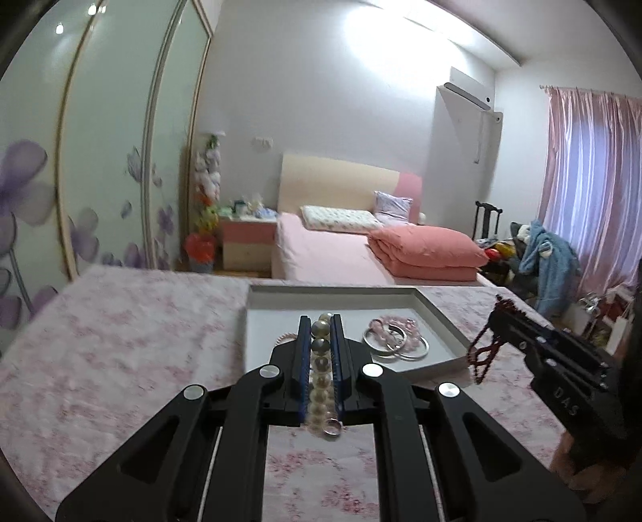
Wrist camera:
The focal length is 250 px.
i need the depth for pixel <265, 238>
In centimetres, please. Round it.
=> 202 cm.
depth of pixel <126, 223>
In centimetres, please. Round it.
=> 105 cm.
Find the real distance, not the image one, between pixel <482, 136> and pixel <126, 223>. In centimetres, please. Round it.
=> 371 cm.
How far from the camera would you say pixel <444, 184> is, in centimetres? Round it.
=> 254 cm.
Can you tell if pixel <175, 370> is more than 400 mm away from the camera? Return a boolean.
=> False
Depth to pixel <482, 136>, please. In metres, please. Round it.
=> 2.40 m.
